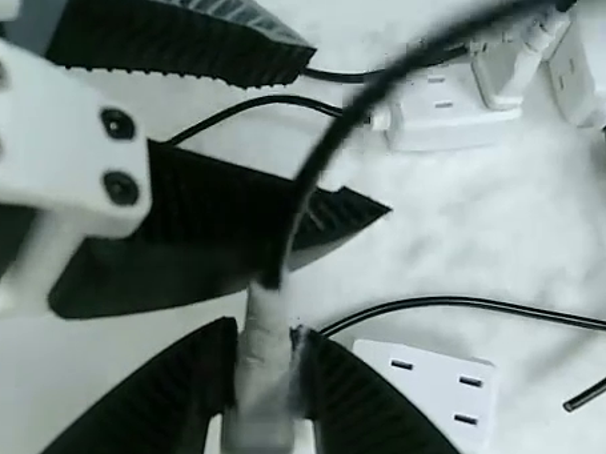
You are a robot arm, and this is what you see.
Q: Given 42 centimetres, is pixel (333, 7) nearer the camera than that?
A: Yes
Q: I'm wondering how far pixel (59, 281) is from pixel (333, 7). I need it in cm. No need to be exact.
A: 24 centimetres
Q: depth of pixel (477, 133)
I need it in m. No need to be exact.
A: 0.25 metres
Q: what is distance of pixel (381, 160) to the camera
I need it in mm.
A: 252 millimetres
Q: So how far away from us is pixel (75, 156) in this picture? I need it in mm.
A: 77 millimetres
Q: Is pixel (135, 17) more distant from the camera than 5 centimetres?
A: Yes
